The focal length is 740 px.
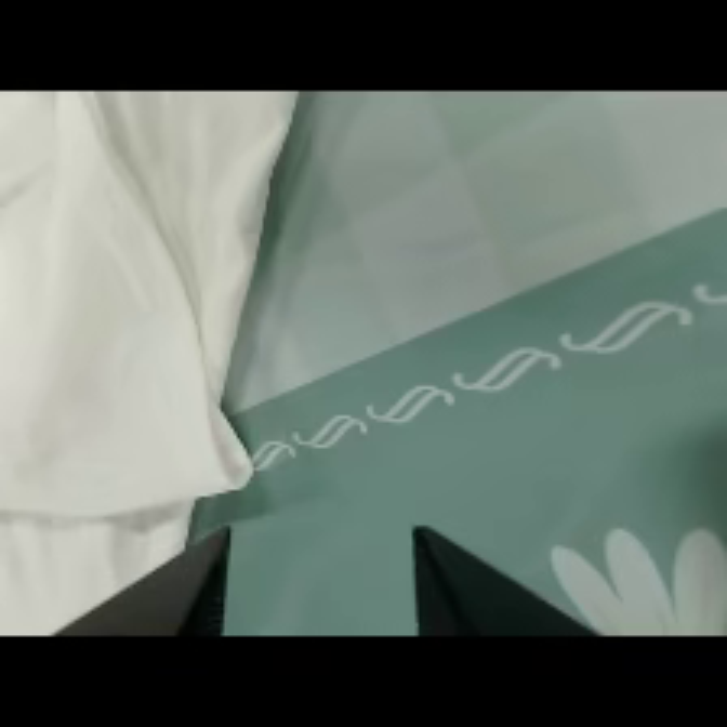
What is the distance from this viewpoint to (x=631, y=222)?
0.645 feet

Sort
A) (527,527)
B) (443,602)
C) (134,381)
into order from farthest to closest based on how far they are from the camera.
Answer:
(134,381), (527,527), (443,602)

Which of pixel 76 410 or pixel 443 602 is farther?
pixel 76 410

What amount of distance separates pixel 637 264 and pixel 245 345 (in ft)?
0.477

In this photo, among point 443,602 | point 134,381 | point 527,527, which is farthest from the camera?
point 134,381

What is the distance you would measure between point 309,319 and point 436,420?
0.058 m

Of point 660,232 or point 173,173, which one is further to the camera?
point 173,173

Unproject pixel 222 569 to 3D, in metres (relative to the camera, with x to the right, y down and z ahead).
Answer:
(-0.022, 0.040, 0.177)

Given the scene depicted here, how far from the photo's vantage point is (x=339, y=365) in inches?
10.48

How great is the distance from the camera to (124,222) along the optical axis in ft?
0.991

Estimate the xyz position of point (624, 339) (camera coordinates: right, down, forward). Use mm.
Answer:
(86, -18, 207)

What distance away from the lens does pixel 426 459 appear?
25.8cm

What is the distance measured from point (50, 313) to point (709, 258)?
27.5 cm

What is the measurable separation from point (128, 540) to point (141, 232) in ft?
0.527

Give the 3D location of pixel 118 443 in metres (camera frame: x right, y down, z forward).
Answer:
(-0.094, 0.019, 0.353)

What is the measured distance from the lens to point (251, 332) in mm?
285

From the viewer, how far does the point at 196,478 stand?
327 mm

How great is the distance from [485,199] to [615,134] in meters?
0.038

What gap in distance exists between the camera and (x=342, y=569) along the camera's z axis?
297 mm

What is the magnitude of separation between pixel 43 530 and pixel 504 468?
28.1cm

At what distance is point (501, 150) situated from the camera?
20.9cm

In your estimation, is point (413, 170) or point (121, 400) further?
point (121, 400)

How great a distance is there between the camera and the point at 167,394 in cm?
32.3
